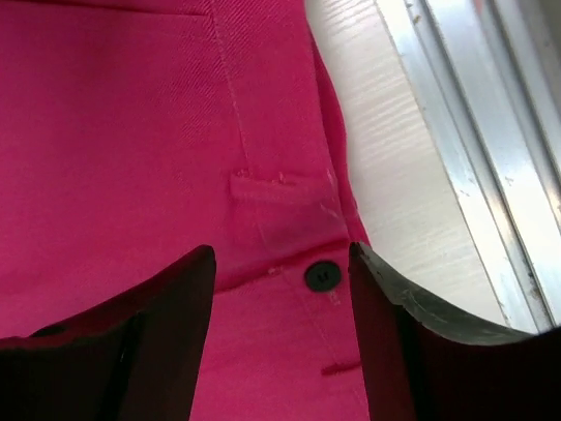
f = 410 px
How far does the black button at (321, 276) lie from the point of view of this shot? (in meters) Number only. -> 0.24
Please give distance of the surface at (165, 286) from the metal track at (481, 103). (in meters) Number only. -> 0.19
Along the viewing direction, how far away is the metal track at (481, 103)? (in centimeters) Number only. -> 21
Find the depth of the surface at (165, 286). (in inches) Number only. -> 4
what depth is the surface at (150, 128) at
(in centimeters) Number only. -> 23
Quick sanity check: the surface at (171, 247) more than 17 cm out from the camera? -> Yes.
